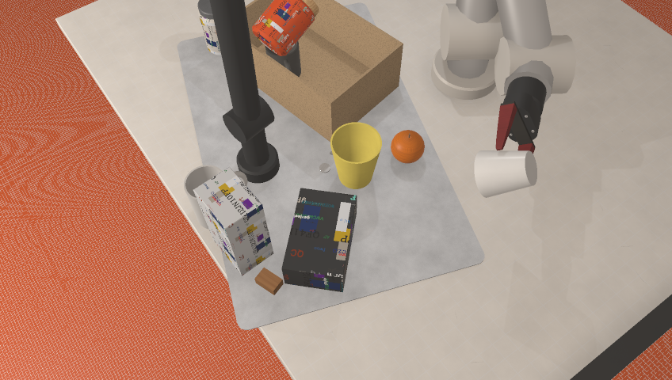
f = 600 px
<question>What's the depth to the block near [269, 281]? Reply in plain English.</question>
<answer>The distance from the camera to the block near [269, 281] is 100.2 cm.</answer>
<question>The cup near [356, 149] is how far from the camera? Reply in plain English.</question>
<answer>The distance from the camera to the cup near [356, 149] is 112.0 cm.</answer>
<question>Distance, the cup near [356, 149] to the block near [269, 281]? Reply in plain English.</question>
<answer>A string stretched from the cup near [356, 149] to the block near [269, 281] would measure 29.6 cm.</answer>
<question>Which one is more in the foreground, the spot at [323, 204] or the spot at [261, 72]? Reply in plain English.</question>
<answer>Of the two, the spot at [323, 204] and the spot at [261, 72], the one nearest the camera is the spot at [323, 204].</answer>
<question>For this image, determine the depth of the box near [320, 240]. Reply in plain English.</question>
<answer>The camera sees the box near [320, 240] at a depth of 99.3 cm.</answer>
